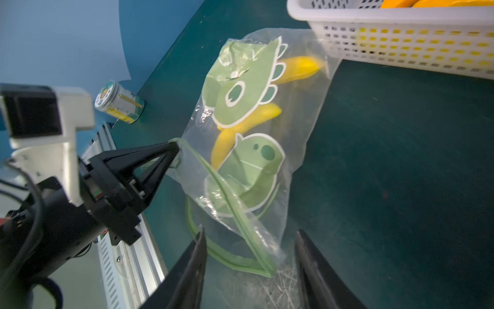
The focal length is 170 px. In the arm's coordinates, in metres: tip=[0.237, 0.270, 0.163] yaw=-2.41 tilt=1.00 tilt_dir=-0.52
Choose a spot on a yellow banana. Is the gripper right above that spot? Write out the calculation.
Yellow banana: at (268, 111)
Going straight down, the gripper lands at: (299, 244)
Offset right in the image: about -0.010 m
Offset up in the image: about 0.152 m
Image right, in the arm's axes = (cos(yaw), sin(yaw)) = (cos(-2.41), sin(-2.41)) = (-0.744, -0.668)
Image up, in the arm's axes = (-sin(yaw), cos(yaw)) = (0.668, -0.744)
Move = offset right * image right + offset up * image up = -0.010 * (-0.744, -0.668) + 0.152 * (0.668, -0.744) = (0.109, -0.106) m
Target = tip + move = (0.237, 0.270) + (0.109, -0.106) = (0.346, 0.164) m
Distance to move = sqrt(0.109^2 + (-0.106)^2) = 0.152 m
Lined up (within 0.02 m)? 0.152 >= 0.02, so no
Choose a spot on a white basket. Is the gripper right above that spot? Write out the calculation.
White basket: at (434, 39)
Going straight down, the gripper lands at: (299, 244)
Offset right in the image: about 0.166 m
Offset up in the image: about 0.171 m
Image right, in the arm's axes = (cos(yaw), sin(yaw)) = (cos(-2.41), sin(-2.41)) = (-0.744, -0.668)
Image up, in the arm's axes = (-sin(yaw), cos(yaw)) = (0.668, -0.744)
Move = offset right * image right + offset up * image up = 0.166 * (-0.744, -0.668) + 0.171 * (0.668, -0.744) = (-0.009, -0.238) m
Target = tip + move = (0.237, 0.270) + (-0.009, -0.238) = (0.228, 0.032) m
Distance to move = sqrt((-0.009)^2 + (-0.238)^2) = 0.238 m
Lined up (within 0.02 m)? 0.238 >= 0.02, so no
